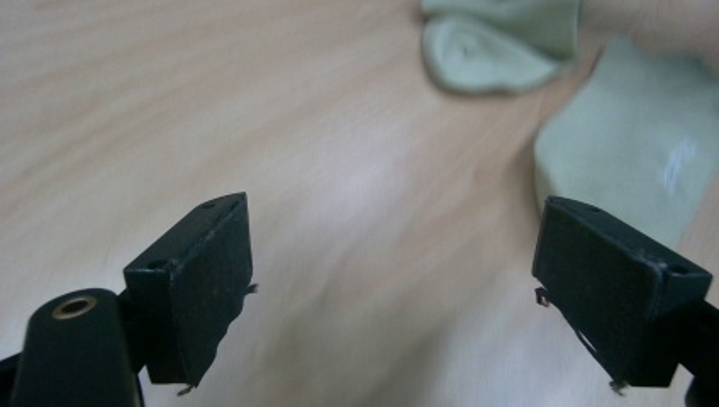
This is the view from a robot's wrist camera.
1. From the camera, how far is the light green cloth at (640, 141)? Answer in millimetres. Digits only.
182
